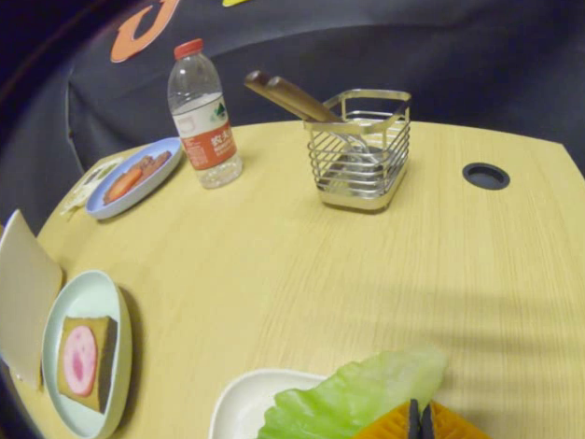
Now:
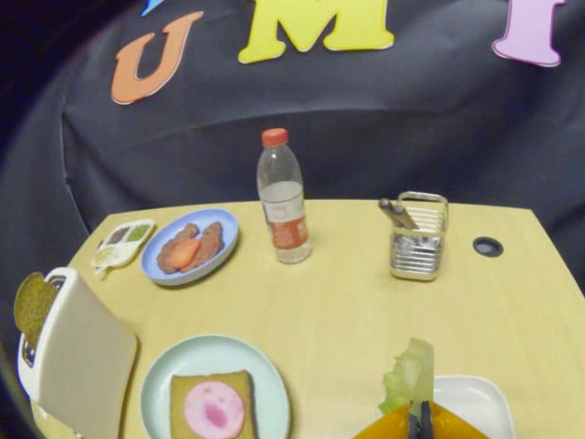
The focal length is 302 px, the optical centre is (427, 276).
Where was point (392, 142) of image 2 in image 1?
[384, 60]
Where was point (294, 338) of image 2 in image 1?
[167, 282]
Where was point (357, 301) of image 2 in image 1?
[256, 237]
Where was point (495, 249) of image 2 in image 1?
[498, 181]
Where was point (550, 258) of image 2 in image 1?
[579, 206]
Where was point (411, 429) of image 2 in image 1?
on the gripper
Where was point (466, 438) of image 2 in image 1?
on the gripper
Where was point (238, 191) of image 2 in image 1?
hidden
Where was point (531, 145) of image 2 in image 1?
[565, 72]
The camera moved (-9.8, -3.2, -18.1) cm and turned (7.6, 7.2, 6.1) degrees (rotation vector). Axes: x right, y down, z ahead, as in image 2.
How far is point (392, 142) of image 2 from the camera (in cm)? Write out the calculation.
In image 1: (384, 60)
Lens distortion: too large to triangulate
Depth ≈ 63.2 cm
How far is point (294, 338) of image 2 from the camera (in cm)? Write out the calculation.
In image 1: (167, 282)
Lens distortion: too large to triangulate
Depth ≈ 34.9 cm
